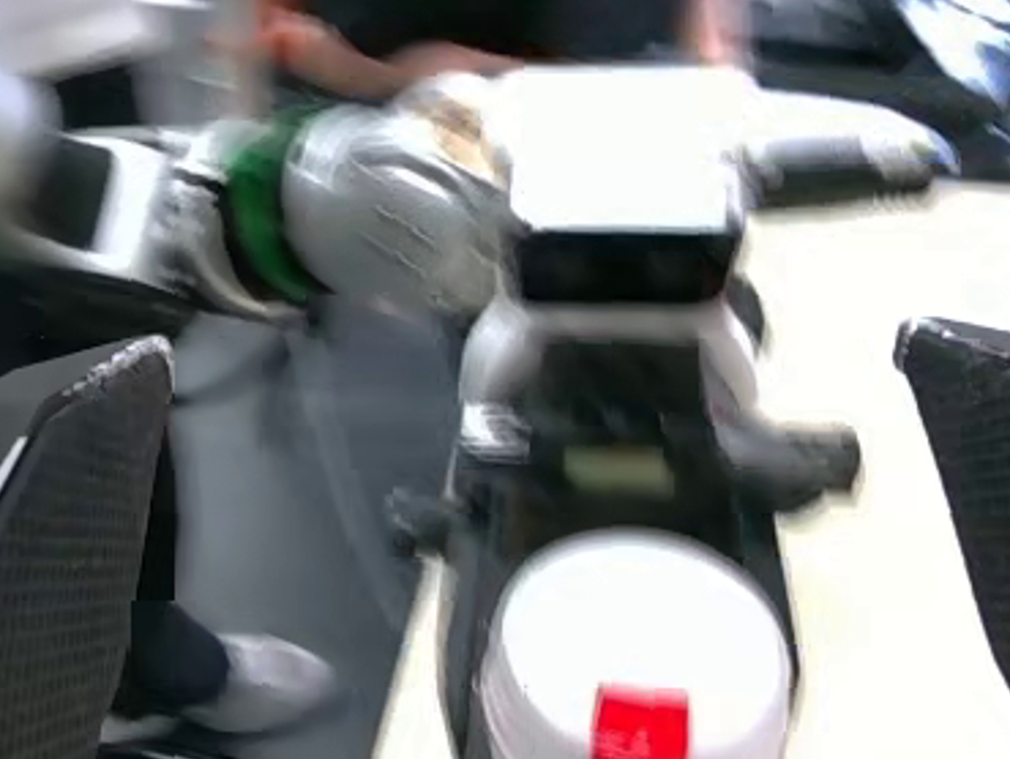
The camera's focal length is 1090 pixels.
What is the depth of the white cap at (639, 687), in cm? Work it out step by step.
Real size ≈ 3.7 cm
Opposite edges: (484, 671), (788, 704)
Size in the image = √((788 - 484)² + (704 - 671)²) = 306 px
Depth = focal length · real size / size in the image = 1090 · 3.7 / 306 = 13.2 cm
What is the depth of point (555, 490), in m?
0.19
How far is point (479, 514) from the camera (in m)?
0.20
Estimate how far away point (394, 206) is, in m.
0.32
